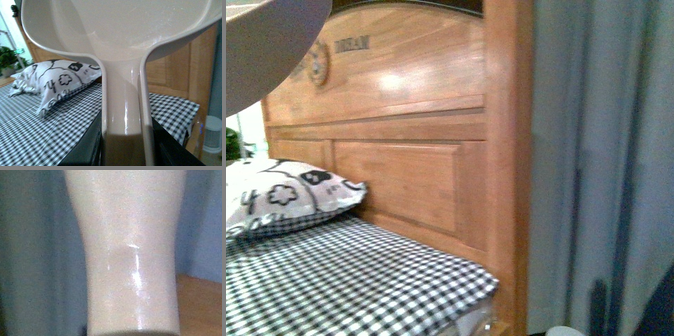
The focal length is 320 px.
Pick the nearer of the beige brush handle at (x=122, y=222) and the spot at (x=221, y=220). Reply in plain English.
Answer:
Looks like the beige brush handle at (x=122, y=222).
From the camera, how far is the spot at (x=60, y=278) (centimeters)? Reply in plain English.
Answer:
I'd estimate 80 cm.
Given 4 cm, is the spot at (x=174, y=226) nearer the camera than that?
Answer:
nope
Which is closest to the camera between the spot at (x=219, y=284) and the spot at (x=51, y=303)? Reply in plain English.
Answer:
The closer one is the spot at (x=219, y=284).
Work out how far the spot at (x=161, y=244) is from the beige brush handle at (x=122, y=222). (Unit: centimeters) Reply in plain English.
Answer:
Roughly 1 cm.
